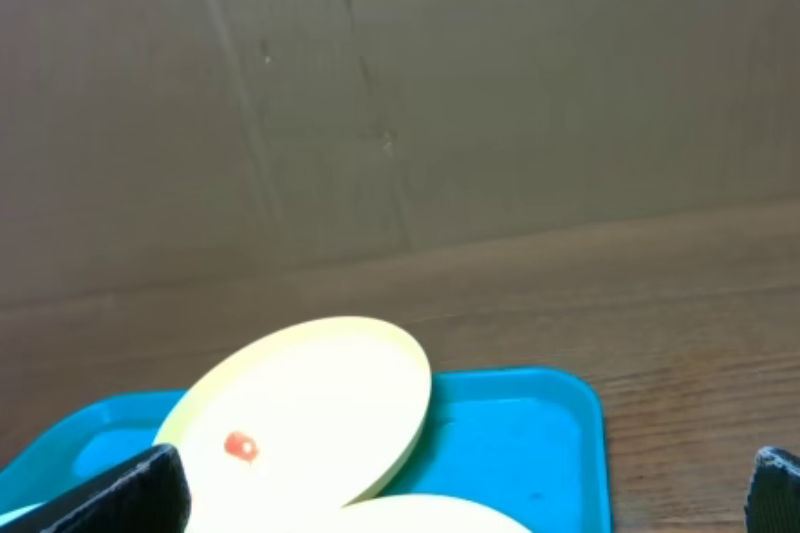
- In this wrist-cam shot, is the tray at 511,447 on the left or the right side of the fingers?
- right
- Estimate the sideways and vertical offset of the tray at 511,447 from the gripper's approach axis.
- right: 2.7 cm, then down: 17.5 cm
